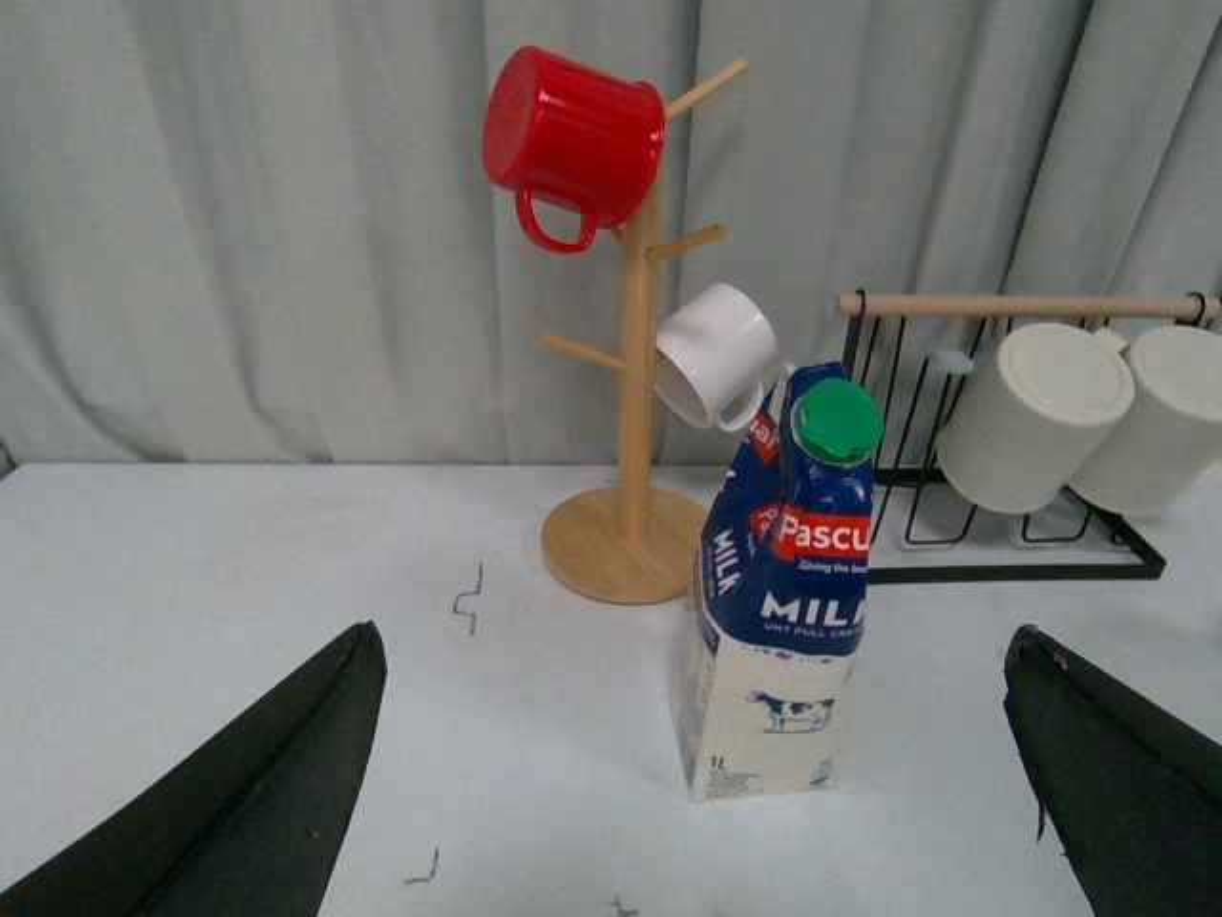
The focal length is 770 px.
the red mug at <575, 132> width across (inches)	3
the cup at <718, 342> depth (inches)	18
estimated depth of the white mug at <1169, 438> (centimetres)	43
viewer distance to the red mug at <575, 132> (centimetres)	35
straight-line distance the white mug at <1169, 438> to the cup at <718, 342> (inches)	10
